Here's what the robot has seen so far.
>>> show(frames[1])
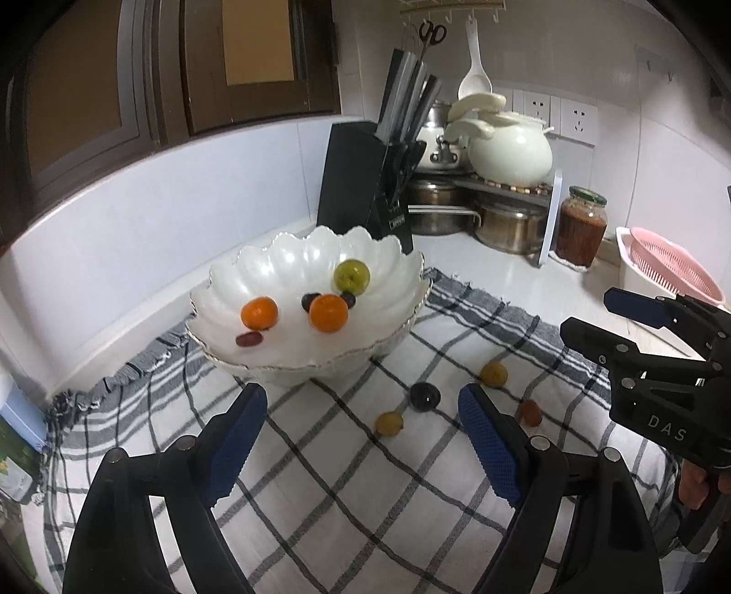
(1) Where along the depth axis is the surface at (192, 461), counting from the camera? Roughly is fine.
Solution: Around 6 cm
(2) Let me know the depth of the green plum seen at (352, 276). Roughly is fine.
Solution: Around 36 cm
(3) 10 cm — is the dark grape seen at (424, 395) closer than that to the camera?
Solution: No
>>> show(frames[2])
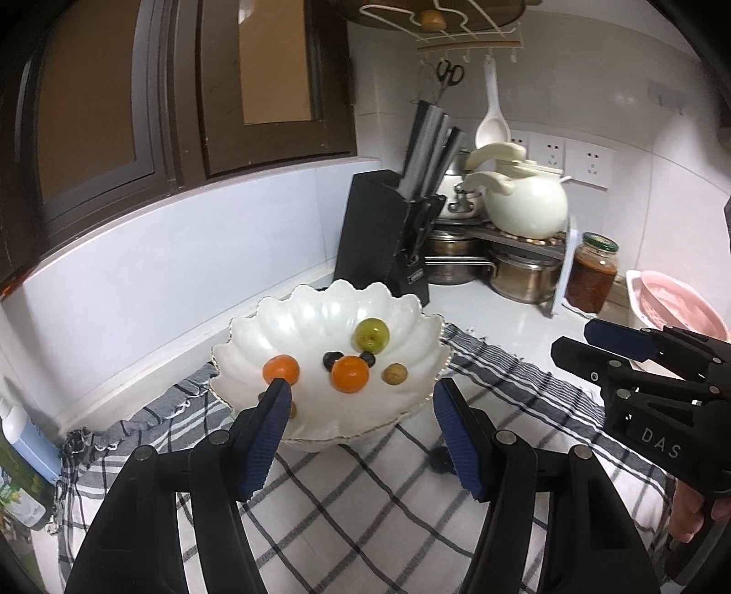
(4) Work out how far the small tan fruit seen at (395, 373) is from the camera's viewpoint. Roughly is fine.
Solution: Around 32 cm
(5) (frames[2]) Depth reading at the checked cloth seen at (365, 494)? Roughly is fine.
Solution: Around 22 cm
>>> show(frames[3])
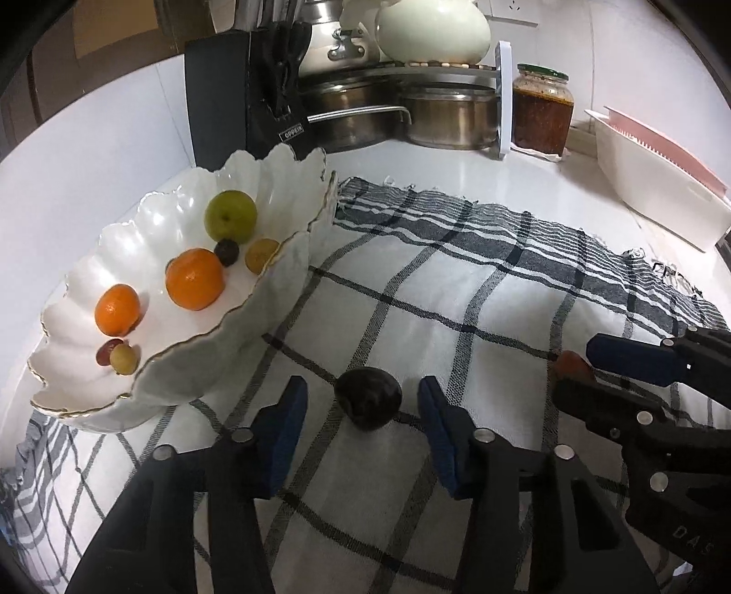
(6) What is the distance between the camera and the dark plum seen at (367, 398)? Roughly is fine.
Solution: Around 11 cm
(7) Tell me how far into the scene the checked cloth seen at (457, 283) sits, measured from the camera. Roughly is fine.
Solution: Around 17 cm
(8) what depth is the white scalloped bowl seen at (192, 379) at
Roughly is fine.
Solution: Around 10 cm
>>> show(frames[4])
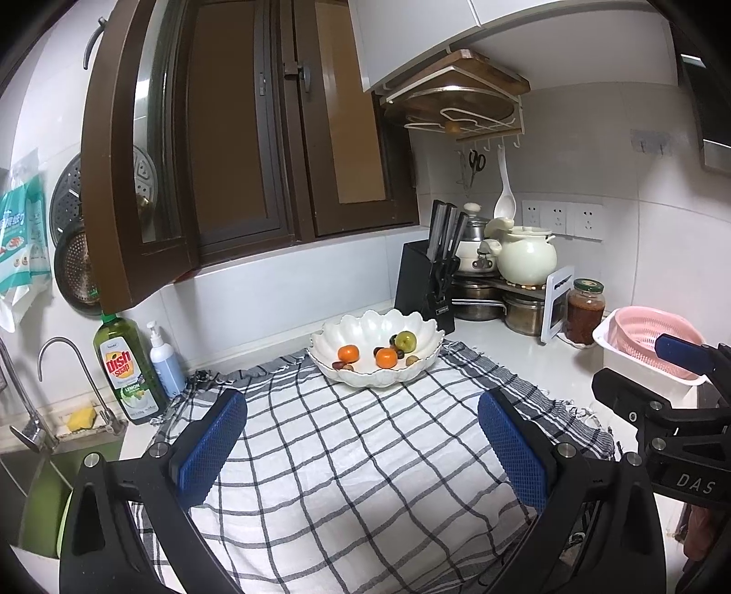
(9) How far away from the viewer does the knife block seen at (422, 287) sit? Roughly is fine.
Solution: Around 65 cm
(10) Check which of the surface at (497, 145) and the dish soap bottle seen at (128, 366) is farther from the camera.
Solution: The surface at (497, 145)
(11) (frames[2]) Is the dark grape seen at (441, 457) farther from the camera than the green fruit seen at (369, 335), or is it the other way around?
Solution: The green fruit
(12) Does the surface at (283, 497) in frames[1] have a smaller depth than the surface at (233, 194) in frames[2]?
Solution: Yes
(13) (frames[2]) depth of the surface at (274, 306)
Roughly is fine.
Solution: Around 41 cm
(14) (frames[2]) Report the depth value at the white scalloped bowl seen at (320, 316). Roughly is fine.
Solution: Around 43 cm
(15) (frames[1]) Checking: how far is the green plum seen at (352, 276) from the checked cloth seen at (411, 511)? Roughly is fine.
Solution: Around 27 cm
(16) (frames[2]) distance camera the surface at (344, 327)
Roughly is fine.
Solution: Around 43 cm
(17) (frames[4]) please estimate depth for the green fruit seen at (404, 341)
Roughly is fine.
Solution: Around 61 cm
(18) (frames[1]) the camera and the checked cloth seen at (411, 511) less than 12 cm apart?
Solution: No
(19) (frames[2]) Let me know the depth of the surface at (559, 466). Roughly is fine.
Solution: Around 6 cm
